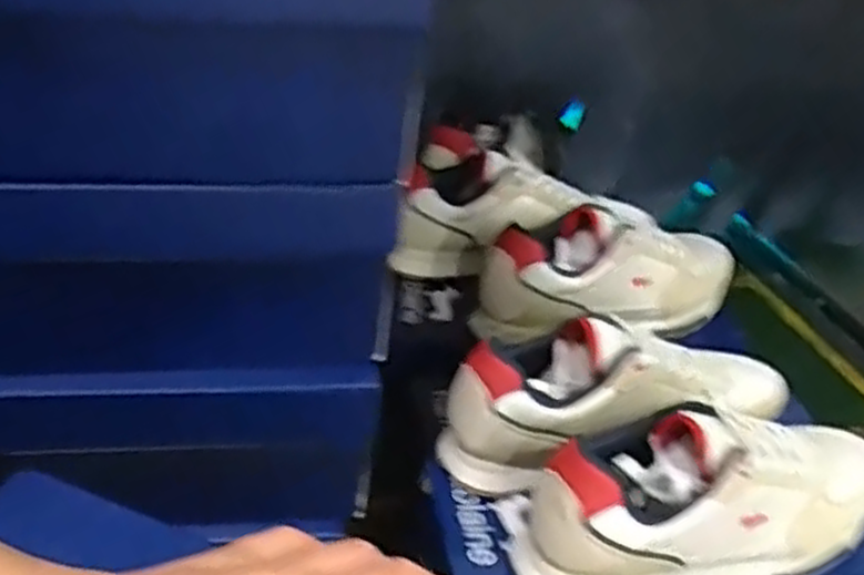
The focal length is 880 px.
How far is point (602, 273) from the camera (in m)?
0.782
